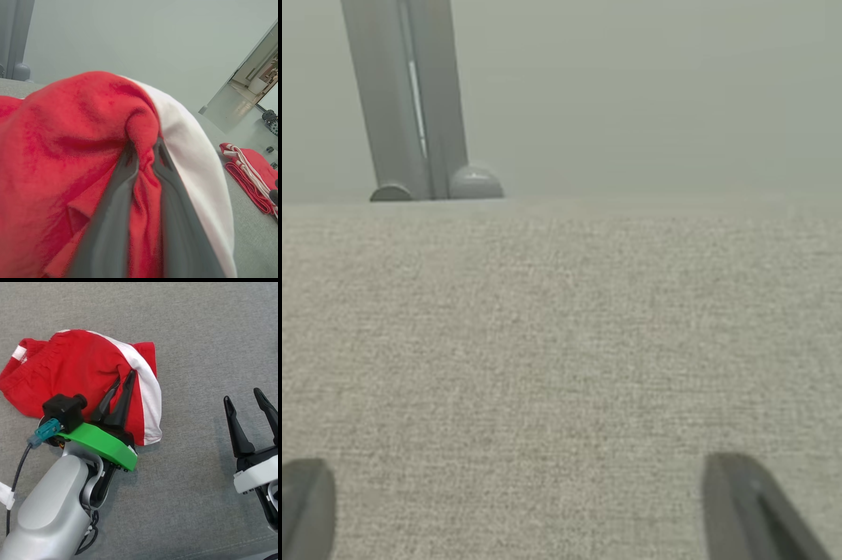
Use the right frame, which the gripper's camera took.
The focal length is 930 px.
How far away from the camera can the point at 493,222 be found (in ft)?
1.11

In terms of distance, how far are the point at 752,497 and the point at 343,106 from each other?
576mm

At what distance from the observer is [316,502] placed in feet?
0.33

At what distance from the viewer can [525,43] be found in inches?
23.85

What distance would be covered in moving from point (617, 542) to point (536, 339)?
83mm

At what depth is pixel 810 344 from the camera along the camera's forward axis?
0.872 feet

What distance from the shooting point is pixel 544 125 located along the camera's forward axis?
24.88 inches

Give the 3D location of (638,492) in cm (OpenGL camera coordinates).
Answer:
(1.8, -5.1, -21.6)

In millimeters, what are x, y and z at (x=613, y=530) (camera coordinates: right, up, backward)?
(12, -57, -206)

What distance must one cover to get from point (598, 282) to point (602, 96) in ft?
1.12

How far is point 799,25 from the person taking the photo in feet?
1.91

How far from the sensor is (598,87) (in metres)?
0.61

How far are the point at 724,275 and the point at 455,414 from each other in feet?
0.34

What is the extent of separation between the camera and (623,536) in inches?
8.04

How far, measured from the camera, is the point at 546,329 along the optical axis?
275 mm

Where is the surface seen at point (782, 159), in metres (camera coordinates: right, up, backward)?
(0.140, 0.076, -0.624)
